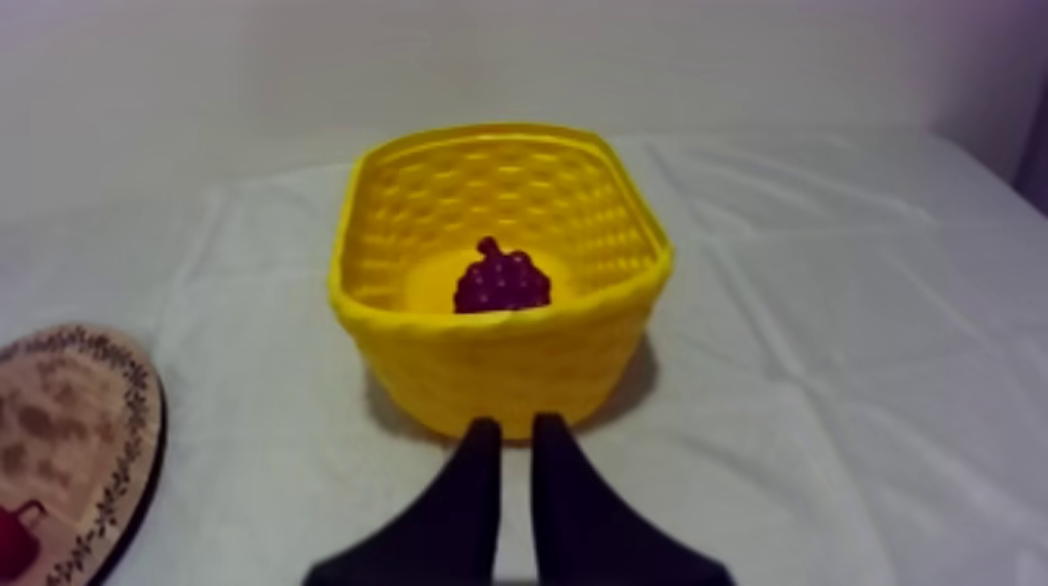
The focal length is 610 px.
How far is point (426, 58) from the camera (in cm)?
58.7
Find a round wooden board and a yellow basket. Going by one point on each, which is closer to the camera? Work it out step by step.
Round wooden board: at (81, 393), depth ≈ 35.8 cm
Yellow basket: at (521, 184), depth ≈ 46.5 cm
Comparison: 35.8 < 46.5
Closer: round wooden board
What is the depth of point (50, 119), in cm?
51.2
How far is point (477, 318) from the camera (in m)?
0.268
